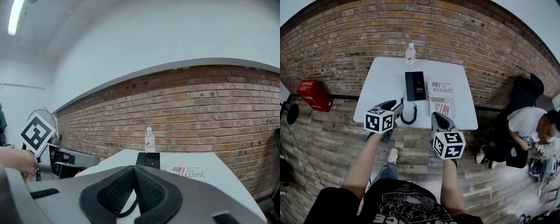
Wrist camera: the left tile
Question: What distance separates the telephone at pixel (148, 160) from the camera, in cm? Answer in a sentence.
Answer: The estimated depth of the telephone at pixel (148, 160) from the camera is 38.2 centimetres.

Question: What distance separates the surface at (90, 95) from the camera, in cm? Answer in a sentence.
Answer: The estimated depth of the surface at (90, 95) from the camera is 110.8 centimetres.

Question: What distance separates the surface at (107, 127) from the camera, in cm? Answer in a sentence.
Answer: The estimated depth of the surface at (107, 127) from the camera is 93.1 centimetres.

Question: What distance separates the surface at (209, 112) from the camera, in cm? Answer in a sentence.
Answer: The estimated depth of the surface at (209, 112) from the camera is 56.3 centimetres.

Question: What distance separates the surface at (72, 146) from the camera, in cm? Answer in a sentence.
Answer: The estimated depth of the surface at (72, 146) from the camera is 130.9 centimetres.

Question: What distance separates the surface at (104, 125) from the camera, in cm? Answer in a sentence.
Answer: The estimated depth of the surface at (104, 125) from the camera is 95.0 centimetres.

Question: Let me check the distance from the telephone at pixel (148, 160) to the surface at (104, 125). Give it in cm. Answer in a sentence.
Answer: Going straight from the telephone at pixel (148, 160) to the surface at (104, 125) covers 73.9 centimetres.

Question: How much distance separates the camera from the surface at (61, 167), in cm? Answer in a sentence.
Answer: From where the picture was taken, the surface at (61, 167) is about 11.9 centimetres away.

